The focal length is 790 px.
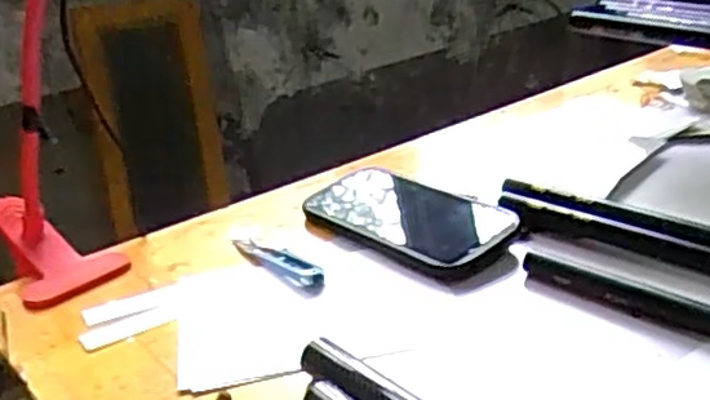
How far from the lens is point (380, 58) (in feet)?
6.113

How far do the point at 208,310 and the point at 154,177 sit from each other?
1076 mm

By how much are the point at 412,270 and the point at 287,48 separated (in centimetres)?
130.1

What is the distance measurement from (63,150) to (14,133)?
0.303ft

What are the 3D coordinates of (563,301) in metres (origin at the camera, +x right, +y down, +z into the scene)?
(0.129, 0.063, 0.483)

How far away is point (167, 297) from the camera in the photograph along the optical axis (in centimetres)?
53.1

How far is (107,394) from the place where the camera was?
0.436m

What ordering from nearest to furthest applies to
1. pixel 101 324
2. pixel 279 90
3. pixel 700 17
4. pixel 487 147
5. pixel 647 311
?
1. pixel 647 311
2. pixel 101 324
3. pixel 700 17
4. pixel 487 147
5. pixel 279 90

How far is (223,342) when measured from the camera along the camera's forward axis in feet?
1.660

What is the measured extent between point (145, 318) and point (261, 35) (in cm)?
127.9

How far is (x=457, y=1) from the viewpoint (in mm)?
1937

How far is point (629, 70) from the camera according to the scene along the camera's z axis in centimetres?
88.8

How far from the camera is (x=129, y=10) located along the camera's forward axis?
4.976 ft

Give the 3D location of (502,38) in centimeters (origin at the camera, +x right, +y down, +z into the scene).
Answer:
(38.2, -41.8, 203.6)

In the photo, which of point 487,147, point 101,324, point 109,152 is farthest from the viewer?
point 109,152

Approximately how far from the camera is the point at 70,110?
147.0 cm

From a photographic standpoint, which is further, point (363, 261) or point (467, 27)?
point (467, 27)

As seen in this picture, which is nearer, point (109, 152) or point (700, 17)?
point (700, 17)

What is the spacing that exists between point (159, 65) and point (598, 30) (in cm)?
94.0

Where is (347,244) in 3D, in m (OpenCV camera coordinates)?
(-0.005, 0.032, 0.566)

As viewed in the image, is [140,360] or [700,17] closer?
[140,360]

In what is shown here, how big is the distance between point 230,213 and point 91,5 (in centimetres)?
99.8

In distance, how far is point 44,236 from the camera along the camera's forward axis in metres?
0.576
